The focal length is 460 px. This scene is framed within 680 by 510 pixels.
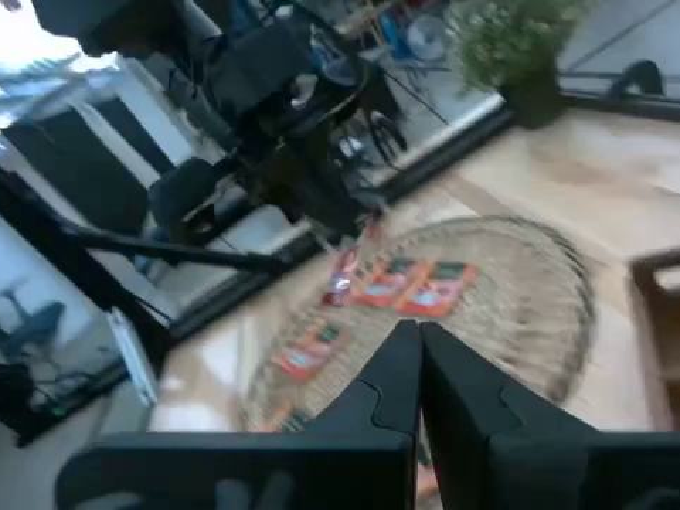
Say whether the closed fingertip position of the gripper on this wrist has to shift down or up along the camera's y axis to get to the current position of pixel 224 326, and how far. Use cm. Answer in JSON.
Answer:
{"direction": "down", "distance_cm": 9.0}

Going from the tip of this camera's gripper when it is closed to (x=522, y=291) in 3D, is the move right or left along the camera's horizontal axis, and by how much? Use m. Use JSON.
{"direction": "right", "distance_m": 0.146}

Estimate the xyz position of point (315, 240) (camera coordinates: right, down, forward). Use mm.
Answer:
(-38, -24, 735)

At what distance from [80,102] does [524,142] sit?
4.87m

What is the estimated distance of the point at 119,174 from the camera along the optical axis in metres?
4.60

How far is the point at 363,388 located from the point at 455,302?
1.274 feet

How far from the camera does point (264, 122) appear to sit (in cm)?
30.3

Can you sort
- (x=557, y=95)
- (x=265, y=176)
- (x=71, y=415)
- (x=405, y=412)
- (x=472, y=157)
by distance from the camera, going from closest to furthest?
(x=405, y=412) → (x=265, y=176) → (x=557, y=95) → (x=472, y=157) → (x=71, y=415)

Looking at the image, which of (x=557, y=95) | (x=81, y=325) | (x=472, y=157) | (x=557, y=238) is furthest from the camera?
(x=81, y=325)

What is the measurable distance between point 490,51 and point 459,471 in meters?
0.60

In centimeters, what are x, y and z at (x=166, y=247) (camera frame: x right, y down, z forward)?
(-25.1, -1.1, 69.0)

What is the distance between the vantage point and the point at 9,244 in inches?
141.46

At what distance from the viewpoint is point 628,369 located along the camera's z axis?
298 mm

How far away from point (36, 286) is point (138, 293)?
138.41 inches

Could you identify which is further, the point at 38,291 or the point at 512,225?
the point at 38,291

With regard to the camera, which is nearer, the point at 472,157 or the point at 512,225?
the point at 512,225

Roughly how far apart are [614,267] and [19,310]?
13.634 ft

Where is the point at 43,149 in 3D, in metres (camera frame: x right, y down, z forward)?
(-2.597, -0.927, 4.225)

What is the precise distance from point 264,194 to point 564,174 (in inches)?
14.82

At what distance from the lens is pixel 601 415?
0.28 metres

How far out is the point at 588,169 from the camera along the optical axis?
503 mm

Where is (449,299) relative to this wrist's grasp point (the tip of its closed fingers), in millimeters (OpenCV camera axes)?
(90, 25, 340)

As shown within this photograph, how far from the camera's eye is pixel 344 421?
6.1 centimetres

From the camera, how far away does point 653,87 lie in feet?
1.79

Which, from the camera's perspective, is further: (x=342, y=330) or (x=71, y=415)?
(x=71, y=415)

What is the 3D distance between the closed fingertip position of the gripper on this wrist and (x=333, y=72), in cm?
25.9

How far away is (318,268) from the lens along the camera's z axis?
0.69 m
